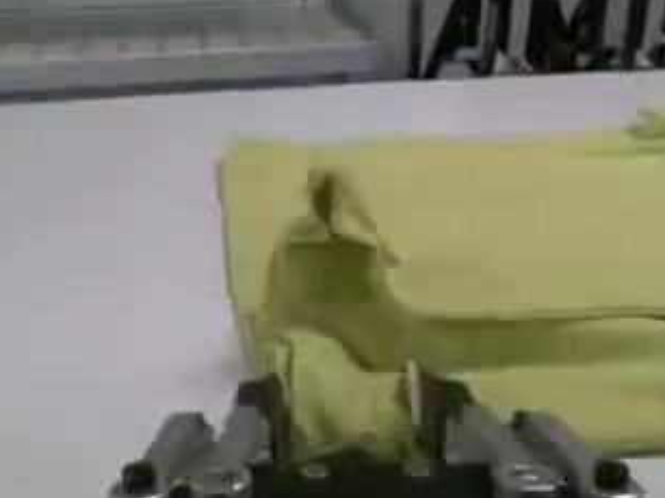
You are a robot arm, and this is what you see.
depth reading for the shirt at 633,282 (m) ... 0.297
distance between the surface at 622,349 and the shirt at 633,282 (m) ... 0.056
the surface at 313,7 distance from lens (m) ... 1.274
camera proximity the surface at 527,176 vs the surface at 9,232 ... surface at 9,232
distance between the surface at 9,232 and the surface at 627,349 (m) ... 0.276
the surface at 611,35/the surface at 622,349 closer to camera ... surface at 622,349
distance camera to the surface at 507,341 (m) ... 0.246
